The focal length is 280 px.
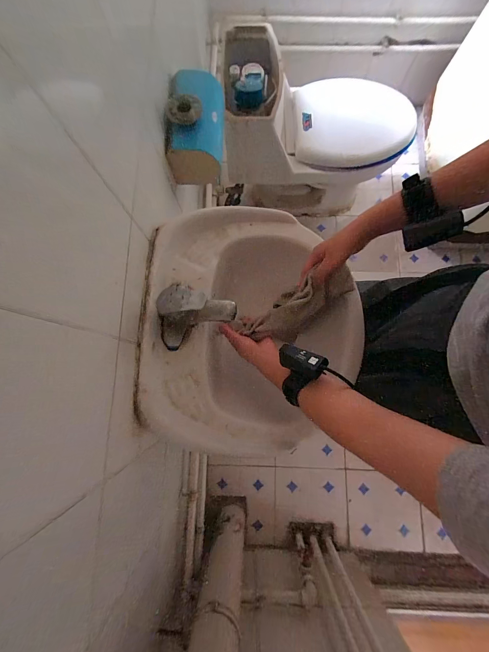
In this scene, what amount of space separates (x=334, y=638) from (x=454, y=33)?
2293mm

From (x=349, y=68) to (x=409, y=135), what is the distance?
72.9 cm

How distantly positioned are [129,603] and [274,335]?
76.4 centimetres

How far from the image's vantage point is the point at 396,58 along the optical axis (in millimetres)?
1313

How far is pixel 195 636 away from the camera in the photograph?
67.8 centimetres

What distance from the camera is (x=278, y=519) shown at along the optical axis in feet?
3.736

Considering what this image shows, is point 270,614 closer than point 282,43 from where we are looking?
Yes

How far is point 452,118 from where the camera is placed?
1.232 meters

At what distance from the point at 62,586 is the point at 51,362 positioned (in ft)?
1.870

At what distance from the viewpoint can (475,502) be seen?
0.180 meters

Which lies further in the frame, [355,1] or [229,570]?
[355,1]

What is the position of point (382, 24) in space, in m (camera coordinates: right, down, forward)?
(0.606, -1.319, 1.208)

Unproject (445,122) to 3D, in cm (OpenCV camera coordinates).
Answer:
(92.0, -93.1, 126.4)

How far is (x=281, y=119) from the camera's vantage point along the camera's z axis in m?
0.874

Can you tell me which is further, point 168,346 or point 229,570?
point 229,570

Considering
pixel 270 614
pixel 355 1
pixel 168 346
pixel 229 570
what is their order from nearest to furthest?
pixel 168 346, pixel 270 614, pixel 229 570, pixel 355 1

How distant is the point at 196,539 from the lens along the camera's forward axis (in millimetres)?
921

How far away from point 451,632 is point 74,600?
1.418m

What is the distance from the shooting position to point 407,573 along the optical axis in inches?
42.87

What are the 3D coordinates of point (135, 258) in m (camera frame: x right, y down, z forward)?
(-0.450, -0.281, 1.143)

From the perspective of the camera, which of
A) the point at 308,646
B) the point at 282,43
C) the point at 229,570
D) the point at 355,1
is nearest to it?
the point at 308,646

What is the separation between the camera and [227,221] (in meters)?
0.572

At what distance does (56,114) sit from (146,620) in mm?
1952
